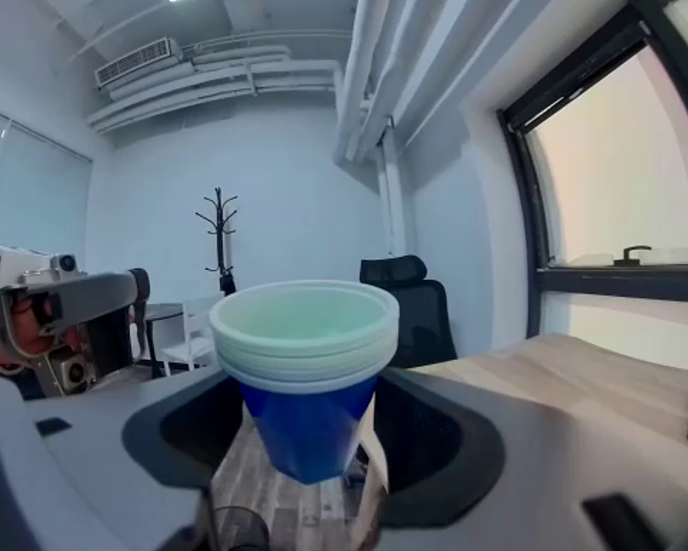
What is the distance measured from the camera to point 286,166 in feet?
5.828

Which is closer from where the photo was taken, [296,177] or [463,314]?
[463,314]

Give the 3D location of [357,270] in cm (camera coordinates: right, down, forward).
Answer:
(12.0, -4.3, 189.7)

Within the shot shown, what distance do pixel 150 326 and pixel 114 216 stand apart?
4.449 ft

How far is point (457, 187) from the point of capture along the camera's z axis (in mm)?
1072

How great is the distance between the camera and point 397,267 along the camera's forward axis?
112.6 cm

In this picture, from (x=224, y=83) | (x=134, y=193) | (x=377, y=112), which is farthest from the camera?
(x=134, y=193)

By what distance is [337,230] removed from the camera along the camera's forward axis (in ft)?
6.123

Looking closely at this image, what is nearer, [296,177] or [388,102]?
[388,102]

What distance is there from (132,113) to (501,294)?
3308 millimetres

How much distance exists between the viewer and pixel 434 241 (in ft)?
4.548

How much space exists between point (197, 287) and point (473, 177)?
7.190ft

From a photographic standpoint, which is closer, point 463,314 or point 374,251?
point 463,314

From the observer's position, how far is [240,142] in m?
1.697

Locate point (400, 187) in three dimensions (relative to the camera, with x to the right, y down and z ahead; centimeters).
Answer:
(41.4, -61.7, 146.1)

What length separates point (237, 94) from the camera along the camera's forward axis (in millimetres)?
1451

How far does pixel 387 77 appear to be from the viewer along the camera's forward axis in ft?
2.876

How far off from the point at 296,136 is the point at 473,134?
1558 mm

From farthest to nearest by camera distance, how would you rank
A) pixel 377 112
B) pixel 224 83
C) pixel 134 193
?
1. pixel 134 193
2. pixel 224 83
3. pixel 377 112

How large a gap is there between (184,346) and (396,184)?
2012mm

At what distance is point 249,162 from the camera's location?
1720mm

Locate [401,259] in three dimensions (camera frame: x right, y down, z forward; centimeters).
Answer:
(31.0, -8.5, 114.6)
